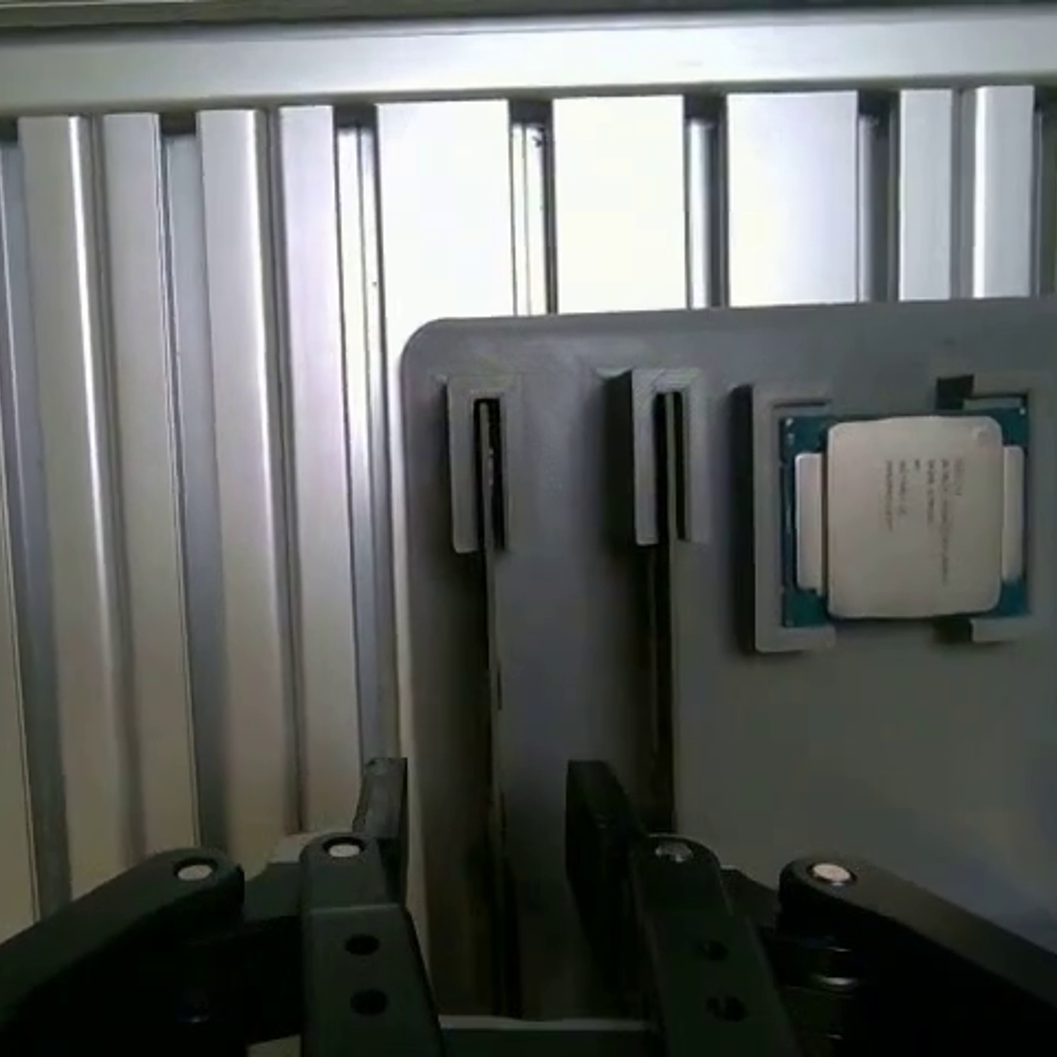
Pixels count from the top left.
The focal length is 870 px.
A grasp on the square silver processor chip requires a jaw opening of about 38mm.
